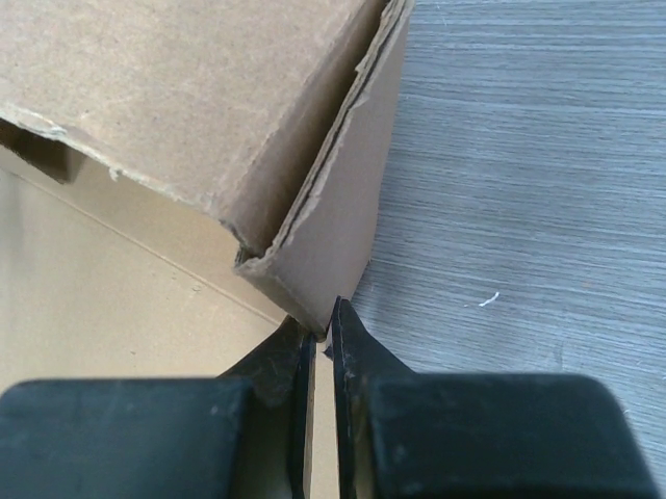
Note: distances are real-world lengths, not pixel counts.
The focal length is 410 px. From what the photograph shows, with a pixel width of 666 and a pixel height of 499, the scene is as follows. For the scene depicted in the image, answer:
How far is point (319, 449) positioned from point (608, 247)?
7.48 inches

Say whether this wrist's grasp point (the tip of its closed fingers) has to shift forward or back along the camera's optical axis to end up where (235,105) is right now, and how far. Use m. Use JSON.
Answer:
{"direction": "back", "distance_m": 0.077}

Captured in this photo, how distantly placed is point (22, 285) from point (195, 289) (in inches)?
5.79

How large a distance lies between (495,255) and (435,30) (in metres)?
0.135

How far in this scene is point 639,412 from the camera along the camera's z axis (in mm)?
199

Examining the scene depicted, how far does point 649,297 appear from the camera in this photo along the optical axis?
20.0cm

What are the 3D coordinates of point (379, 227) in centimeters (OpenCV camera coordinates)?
(3.0, -1.6, 23.9)

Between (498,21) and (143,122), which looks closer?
(143,122)

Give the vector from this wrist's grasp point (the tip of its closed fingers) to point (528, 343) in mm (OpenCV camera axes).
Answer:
(108, 29, 64)

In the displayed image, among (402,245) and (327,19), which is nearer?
(327,19)

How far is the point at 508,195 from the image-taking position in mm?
220

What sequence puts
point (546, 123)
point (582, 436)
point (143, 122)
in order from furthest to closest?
point (546, 123), point (143, 122), point (582, 436)

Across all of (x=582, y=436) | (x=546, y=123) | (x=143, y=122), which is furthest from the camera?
(x=546, y=123)

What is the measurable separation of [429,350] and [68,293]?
0.812ft

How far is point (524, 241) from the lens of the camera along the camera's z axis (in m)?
0.217

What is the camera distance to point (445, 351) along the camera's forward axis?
22.5cm

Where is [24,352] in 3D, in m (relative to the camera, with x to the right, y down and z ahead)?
(-0.220, 0.072, 0.293)

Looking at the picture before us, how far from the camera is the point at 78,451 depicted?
0.031 meters

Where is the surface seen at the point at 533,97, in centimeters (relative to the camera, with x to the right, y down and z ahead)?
(11.2, -8.5, 21.9)

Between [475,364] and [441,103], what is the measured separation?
0.147 metres

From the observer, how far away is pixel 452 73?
232 mm

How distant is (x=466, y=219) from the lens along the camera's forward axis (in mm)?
226

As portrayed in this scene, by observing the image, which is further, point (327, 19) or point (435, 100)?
point (435, 100)

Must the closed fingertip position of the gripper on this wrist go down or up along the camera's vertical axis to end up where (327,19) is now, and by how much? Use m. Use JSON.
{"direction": "up", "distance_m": 0.064}

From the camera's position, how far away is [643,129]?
0.205 meters

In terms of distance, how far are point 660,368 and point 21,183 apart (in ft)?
1.397

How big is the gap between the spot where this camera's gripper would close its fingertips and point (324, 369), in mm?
102
